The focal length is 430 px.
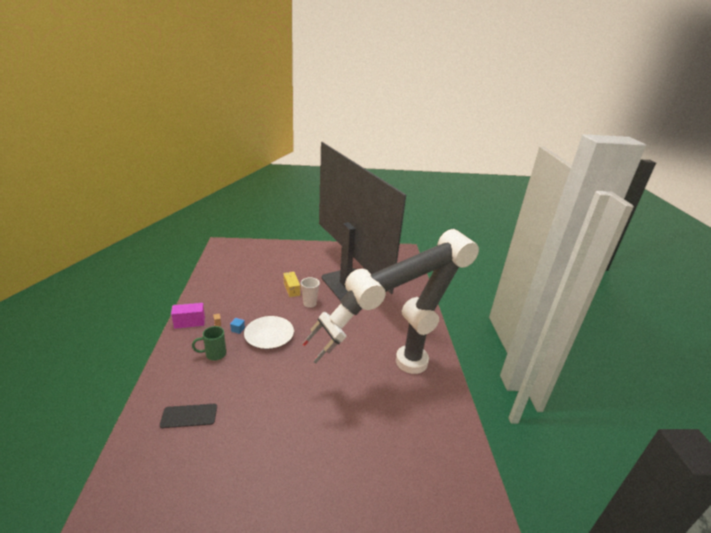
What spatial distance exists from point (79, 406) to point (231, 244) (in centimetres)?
118.6

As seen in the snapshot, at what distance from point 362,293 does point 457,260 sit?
0.956ft

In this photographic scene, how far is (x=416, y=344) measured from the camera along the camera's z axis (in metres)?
1.33

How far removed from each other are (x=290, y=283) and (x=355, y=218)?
36.4 cm

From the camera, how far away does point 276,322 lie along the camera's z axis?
4.982 feet

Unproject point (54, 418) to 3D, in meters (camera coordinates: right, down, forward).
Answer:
(-1.495, 0.757, 2.112)

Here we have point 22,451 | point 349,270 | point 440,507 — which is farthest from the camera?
point 22,451

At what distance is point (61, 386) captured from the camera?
7.487ft

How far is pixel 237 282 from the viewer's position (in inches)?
68.35

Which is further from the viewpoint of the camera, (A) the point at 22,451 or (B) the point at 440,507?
(A) the point at 22,451

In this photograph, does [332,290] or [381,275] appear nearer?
[381,275]

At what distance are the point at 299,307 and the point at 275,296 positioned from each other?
0.398ft

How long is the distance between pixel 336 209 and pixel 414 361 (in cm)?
69.8

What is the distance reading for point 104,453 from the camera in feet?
3.49

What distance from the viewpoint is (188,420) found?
115.3 cm

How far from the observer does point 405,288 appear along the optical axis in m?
1.78

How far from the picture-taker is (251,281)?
175.3cm

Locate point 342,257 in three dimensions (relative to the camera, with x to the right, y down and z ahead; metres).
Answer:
(-0.051, -0.037, 1.698)

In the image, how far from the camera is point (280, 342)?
1.44 metres

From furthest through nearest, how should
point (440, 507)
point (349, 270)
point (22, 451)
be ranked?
point (22, 451) > point (349, 270) > point (440, 507)

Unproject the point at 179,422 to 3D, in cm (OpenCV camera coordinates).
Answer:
(-47.6, 42.1, 114.6)

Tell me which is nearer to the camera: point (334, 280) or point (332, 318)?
point (332, 318)

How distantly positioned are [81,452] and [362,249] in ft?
5.37
